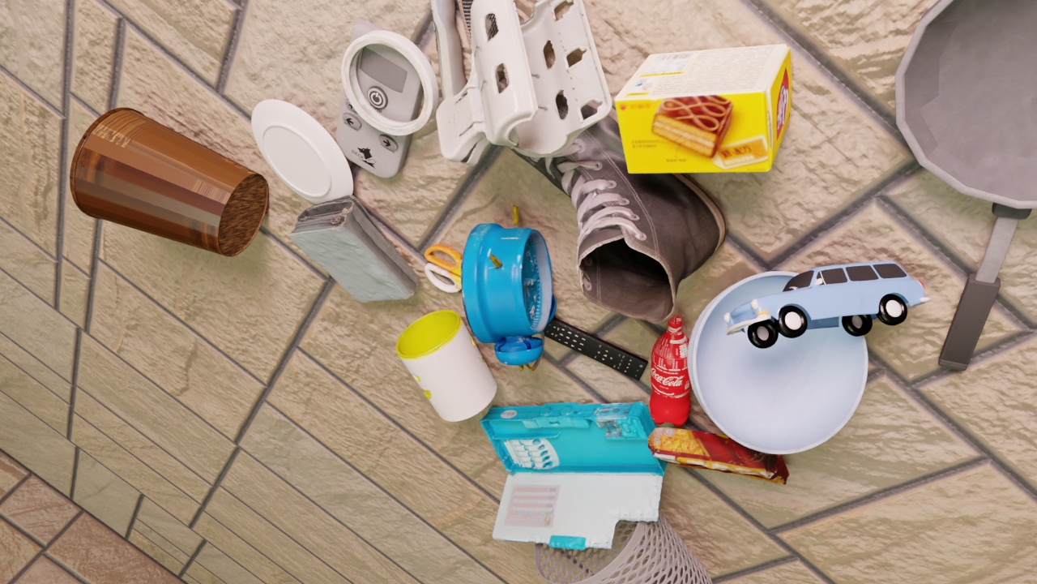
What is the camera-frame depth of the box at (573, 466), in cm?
89.1
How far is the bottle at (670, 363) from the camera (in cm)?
74.6
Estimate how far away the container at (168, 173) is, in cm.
84.4
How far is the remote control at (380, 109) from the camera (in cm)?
70.7
